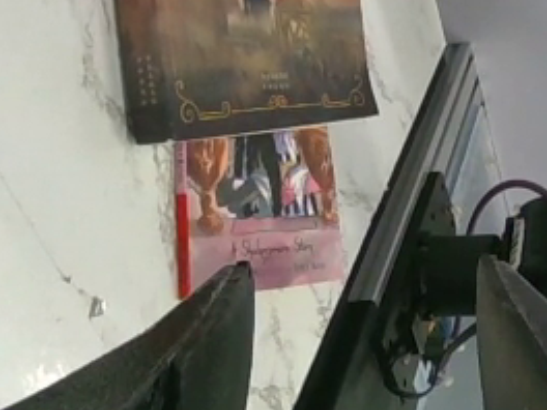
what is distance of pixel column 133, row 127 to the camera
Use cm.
33.4 centimetres

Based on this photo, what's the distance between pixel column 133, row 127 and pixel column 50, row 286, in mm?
74 millimetres

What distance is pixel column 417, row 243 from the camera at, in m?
0.616 metres

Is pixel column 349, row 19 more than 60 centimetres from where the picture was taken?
No

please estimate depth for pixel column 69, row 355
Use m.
0.301 metres

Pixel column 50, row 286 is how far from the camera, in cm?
29.5 centimetres

